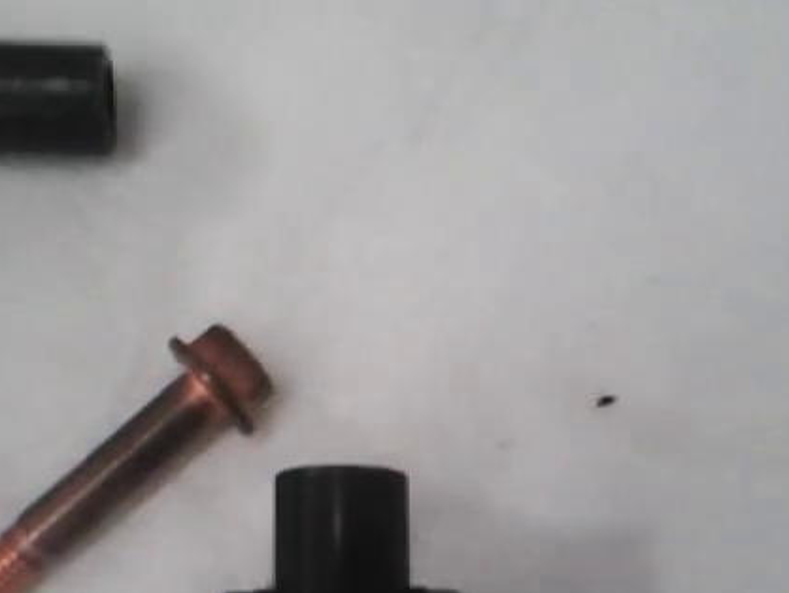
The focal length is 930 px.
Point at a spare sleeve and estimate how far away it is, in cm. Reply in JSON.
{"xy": [2, 93], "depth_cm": 14.8}
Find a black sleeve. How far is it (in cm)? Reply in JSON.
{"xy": [344, 520], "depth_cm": 11.5}
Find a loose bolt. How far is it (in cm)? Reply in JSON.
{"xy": [76, 531], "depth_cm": 14.3}
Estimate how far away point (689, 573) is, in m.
0.158
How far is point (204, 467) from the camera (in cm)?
15.5
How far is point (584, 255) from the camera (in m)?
0.166
